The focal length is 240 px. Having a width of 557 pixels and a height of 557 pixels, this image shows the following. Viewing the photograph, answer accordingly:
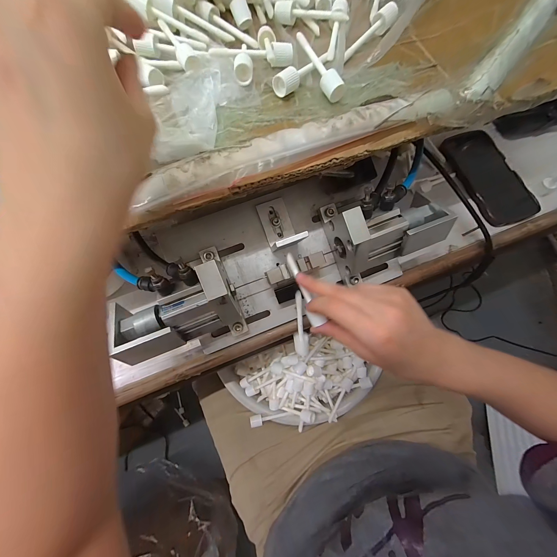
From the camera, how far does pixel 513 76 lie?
0.757 feet

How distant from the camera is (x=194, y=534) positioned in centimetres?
52.8

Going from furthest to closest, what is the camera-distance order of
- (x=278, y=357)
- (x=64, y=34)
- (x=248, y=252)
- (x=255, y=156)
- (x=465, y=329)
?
1. (x=465, y=329)
2. (x=278, y=357)
3. (x=248, y=252)
4. (x=255, y=156)
5. (x=64, y=34)

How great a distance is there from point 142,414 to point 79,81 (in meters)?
1.065

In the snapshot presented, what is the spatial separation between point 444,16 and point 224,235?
1.164 feet

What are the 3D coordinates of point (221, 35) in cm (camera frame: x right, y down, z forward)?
(-6.1, -26.3, 25.7)

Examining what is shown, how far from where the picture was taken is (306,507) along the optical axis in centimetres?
31.6

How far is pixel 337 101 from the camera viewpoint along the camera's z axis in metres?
0.238

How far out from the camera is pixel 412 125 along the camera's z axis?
8.57 inches

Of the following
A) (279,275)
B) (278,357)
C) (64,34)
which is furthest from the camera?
(278,357)

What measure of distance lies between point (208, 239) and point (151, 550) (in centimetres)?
61.1

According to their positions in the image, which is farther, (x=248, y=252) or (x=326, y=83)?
(x=248, y=252)

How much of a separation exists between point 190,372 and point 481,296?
1.306m

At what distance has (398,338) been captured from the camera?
190 mm

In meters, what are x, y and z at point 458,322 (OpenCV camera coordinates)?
(0.893, 0.217, 1.179)

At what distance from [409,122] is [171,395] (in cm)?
106.3

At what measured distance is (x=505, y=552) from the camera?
16.6 cm

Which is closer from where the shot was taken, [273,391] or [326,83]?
[326,83]

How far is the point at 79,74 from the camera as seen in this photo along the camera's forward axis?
0.093m

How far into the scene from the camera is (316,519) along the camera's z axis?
0.963ft

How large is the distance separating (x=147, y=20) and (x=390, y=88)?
0.261 meters

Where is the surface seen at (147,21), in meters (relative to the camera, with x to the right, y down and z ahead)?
(-0.137, -0.268, 0.249)

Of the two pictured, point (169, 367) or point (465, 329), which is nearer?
point (169, 367)
